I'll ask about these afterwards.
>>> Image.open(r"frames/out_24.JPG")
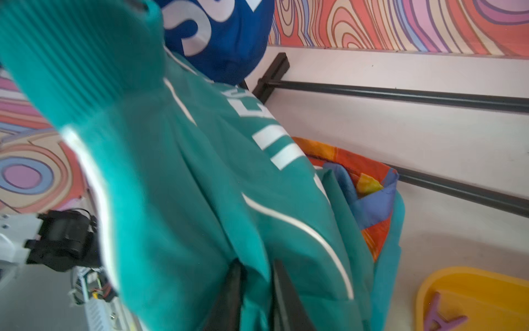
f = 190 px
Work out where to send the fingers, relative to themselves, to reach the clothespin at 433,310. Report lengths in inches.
right: 8.1 inches / down: 5.8 inches / forward: 2.4 inches
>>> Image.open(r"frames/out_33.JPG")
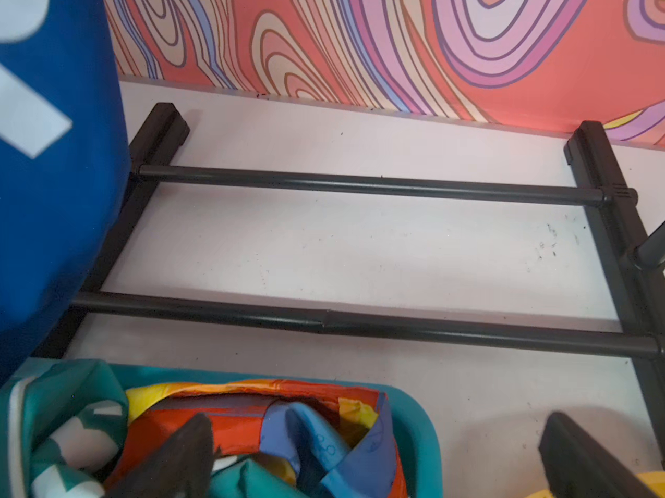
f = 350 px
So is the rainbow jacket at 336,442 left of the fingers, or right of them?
left
